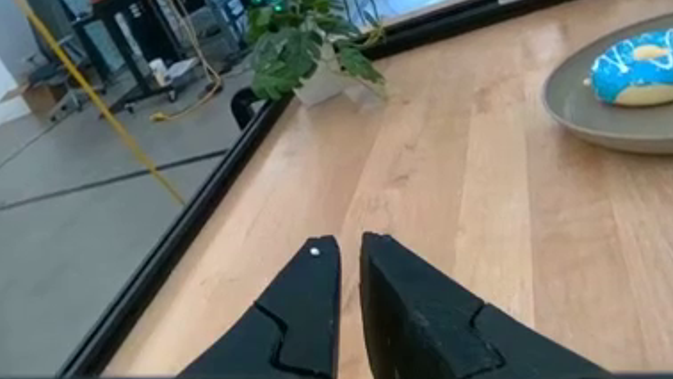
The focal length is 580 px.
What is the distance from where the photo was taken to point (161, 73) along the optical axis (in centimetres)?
449.1

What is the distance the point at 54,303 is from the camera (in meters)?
2.386

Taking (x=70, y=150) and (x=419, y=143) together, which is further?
(x=70, y=150)

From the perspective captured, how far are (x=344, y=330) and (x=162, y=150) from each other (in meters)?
3.344

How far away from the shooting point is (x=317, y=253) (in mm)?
96

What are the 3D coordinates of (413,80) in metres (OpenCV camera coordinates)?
(0.087, -0.125, 0.662)

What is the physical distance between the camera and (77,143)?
4401 millimetres

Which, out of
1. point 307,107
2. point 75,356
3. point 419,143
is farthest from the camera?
point 307,107

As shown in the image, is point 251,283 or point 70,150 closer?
point 251,283

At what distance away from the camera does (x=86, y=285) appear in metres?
2.411

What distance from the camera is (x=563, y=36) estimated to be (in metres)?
0.602

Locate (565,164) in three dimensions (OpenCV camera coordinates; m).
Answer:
(0.159, -0.018, 0.416)

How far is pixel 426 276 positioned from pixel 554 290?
26.5 centimetres

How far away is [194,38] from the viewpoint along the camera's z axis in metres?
4.367

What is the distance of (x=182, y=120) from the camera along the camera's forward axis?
12.752ft

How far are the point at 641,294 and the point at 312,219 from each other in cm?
25.9

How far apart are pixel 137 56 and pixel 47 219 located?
175.0 centimetres

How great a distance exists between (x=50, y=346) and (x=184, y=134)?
5.793 ft

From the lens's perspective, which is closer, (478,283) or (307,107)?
(478,283)

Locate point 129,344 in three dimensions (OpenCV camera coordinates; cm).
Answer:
(-16.2, 12.0, 44.5)

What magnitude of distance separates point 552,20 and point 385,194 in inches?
12.66

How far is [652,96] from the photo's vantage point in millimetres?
417

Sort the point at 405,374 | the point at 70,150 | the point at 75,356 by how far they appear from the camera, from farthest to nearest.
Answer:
the point at 70,150, the point at 75,356, the point at 405,374
